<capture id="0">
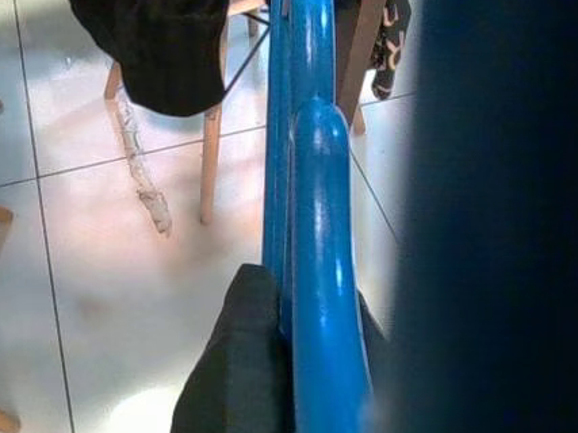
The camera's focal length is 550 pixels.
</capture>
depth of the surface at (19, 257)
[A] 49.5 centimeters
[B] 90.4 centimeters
B
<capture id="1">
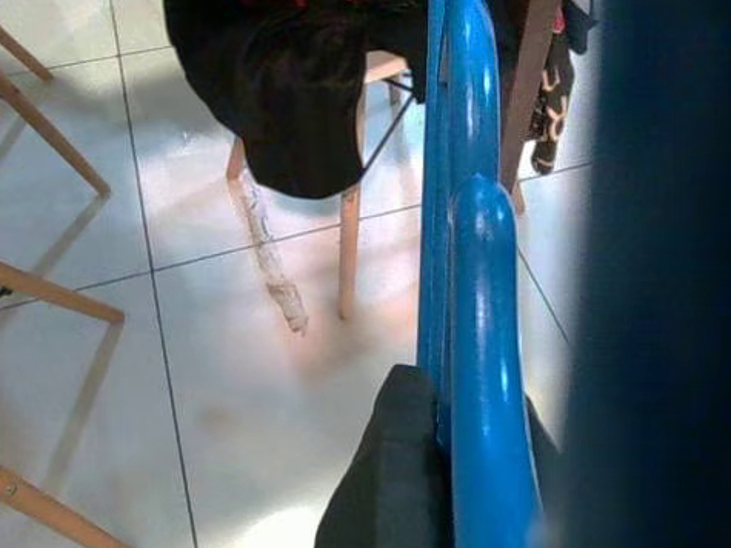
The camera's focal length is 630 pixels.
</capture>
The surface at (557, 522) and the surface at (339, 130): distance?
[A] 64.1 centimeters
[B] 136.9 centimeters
A
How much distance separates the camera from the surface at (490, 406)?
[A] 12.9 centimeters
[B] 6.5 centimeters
B
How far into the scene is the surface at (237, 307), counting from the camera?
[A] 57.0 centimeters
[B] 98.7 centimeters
B
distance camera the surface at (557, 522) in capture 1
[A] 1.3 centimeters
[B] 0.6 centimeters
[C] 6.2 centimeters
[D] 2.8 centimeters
C
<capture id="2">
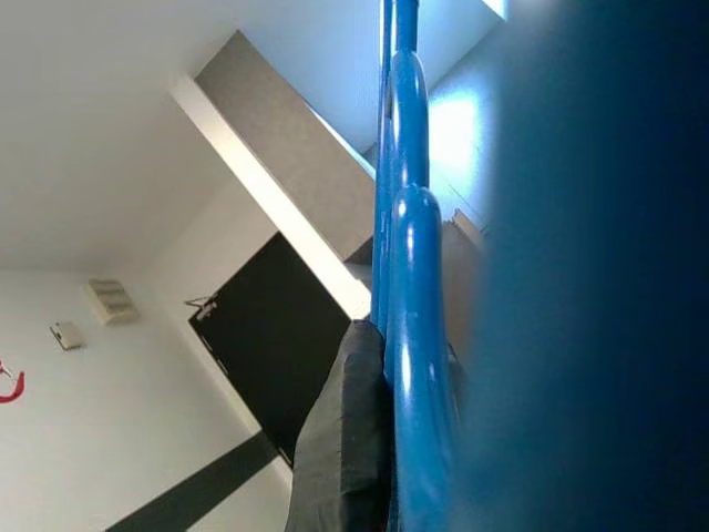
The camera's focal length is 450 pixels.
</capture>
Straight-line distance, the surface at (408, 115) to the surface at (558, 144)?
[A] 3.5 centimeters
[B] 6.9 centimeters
A
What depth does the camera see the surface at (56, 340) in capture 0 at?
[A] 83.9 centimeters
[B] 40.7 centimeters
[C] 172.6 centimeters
A
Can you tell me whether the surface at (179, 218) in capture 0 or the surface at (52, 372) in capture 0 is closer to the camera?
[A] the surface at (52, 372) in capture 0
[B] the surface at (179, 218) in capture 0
A
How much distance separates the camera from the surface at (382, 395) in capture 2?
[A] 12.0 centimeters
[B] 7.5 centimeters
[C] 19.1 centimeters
B
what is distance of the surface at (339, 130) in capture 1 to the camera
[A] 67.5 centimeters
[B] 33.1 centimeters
A
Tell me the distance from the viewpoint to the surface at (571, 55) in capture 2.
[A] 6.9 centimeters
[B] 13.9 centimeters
A
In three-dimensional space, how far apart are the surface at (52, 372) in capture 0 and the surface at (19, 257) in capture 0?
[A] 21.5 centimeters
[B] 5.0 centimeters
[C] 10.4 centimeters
A
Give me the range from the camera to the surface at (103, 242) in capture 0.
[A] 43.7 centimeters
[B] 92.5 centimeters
B
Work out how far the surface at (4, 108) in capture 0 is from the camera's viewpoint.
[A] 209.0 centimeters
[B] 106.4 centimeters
B
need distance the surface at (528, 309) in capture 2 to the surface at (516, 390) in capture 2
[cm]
1.3 centimeters
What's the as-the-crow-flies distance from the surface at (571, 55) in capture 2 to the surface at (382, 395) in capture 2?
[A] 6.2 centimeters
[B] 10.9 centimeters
A
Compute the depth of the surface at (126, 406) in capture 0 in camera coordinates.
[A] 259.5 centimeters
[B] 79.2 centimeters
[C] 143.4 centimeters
B
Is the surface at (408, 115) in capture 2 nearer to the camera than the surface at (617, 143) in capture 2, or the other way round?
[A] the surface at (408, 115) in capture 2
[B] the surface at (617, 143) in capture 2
B
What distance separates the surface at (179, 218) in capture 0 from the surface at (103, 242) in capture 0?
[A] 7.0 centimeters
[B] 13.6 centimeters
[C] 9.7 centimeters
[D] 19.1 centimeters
B
